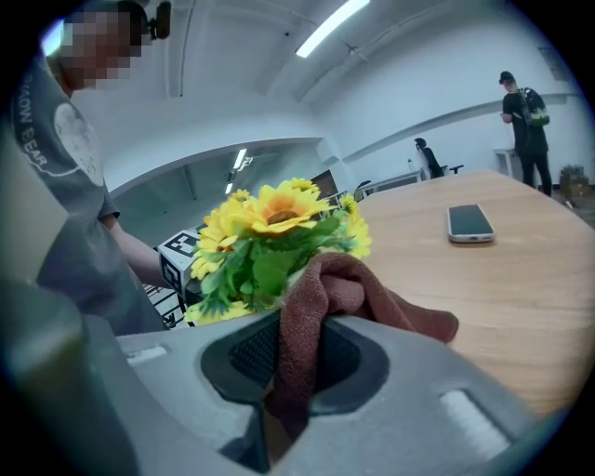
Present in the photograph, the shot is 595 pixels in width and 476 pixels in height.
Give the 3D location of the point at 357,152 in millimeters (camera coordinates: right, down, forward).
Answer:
(1284, -1923, 2711)

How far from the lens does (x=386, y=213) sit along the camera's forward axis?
437 millimetres

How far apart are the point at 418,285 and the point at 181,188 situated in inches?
249.58

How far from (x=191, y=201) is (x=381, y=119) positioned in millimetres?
6597

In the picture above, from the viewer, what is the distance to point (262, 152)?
3.941 metres

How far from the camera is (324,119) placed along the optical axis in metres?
2.660

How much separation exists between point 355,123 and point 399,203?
2994 mm

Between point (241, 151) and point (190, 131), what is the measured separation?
1.978 meters

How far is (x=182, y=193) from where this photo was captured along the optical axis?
173.39 inches

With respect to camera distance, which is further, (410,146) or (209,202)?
(209,202)

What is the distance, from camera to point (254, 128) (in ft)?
6.243

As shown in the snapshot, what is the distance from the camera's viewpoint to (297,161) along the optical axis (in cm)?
397.8

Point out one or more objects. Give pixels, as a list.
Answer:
- brown cloth [325,289]

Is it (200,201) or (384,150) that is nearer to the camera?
(384,150)

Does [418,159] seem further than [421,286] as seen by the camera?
Yes

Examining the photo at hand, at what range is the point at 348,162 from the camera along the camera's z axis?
298.5cm

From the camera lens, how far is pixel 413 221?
0.951 ft

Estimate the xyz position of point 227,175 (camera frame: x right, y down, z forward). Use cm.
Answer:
(-281.3, -246.9, 479.4)
